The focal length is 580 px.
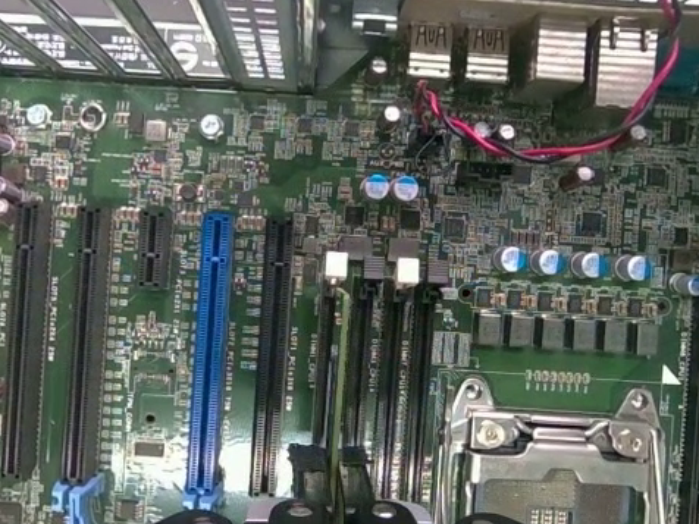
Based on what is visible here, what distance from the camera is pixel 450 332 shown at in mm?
197

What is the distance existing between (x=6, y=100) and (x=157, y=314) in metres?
0.089

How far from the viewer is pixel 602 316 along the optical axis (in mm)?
200

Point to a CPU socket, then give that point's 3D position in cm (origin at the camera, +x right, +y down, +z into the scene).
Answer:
[560,455], at (6.8, 6.3, 19.3)

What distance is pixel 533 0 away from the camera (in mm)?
162

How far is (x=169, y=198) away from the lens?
18.9 cm

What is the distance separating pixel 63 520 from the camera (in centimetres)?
18.7

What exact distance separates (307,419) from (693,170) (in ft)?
0.507

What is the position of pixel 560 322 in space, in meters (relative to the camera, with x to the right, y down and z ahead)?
(0.069, 0.020, 0.196)

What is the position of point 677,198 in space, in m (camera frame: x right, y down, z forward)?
(0.110, -0.021, 0.203)

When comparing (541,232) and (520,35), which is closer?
(520,35)

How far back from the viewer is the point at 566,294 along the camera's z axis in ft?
0.654

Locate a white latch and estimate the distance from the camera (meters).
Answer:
(335, 267), 0.175 meters

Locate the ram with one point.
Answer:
[339,392]

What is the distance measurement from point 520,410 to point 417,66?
0.117 m

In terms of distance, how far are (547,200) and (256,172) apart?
9.8cm

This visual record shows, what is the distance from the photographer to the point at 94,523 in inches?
7.41

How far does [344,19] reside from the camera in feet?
0.563
